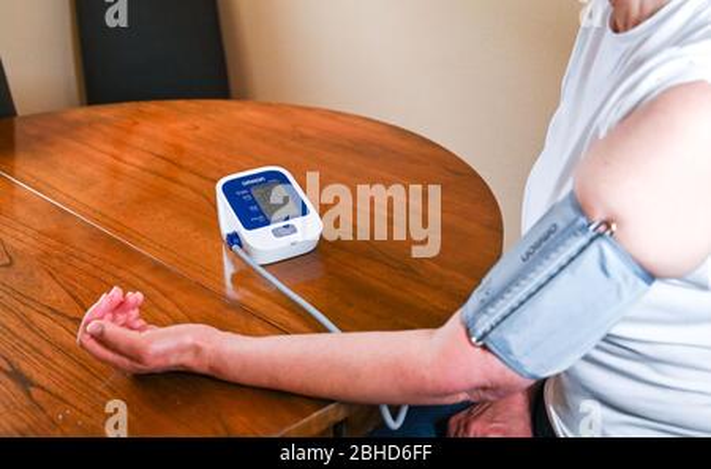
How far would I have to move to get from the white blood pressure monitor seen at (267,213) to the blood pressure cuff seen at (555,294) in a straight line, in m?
roughly 0.396 m
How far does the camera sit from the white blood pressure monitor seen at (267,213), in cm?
The white blood pressure monitor seen at (267,213) sits about 133.7 cm away.
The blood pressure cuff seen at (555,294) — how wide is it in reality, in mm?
I'd say 135 mm.
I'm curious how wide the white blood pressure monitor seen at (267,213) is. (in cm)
12.0 cm or so.
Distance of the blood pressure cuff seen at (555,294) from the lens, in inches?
Estimated at 40.9 in.
